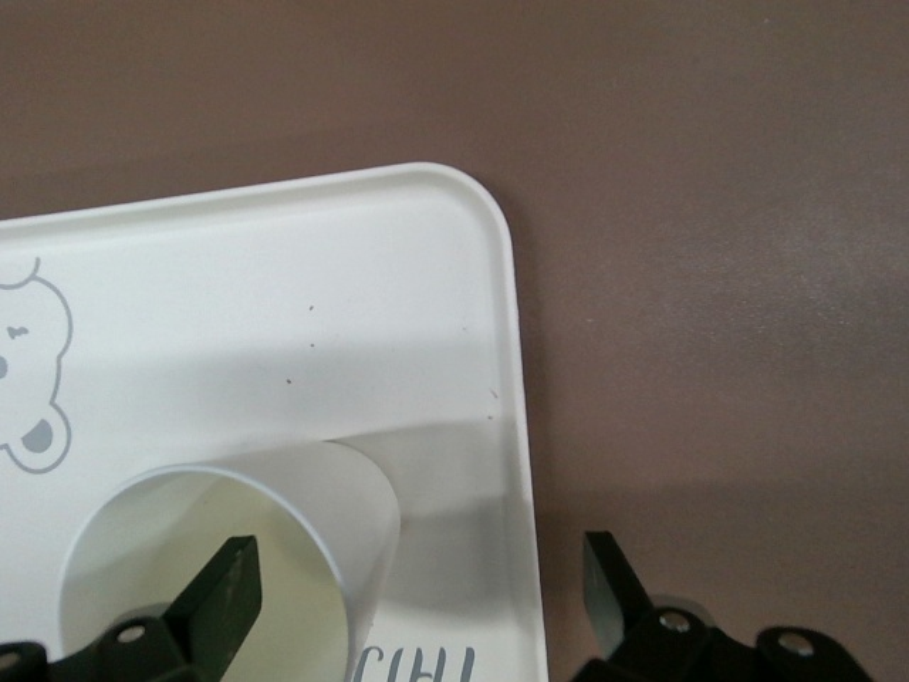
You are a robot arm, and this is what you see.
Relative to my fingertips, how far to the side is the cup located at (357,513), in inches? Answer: Close to 0.7 in to the left.
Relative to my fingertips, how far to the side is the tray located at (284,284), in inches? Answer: Close to 2.2 in to the left.
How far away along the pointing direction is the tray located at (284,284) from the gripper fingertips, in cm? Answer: 5.8 cm from the fingertips.
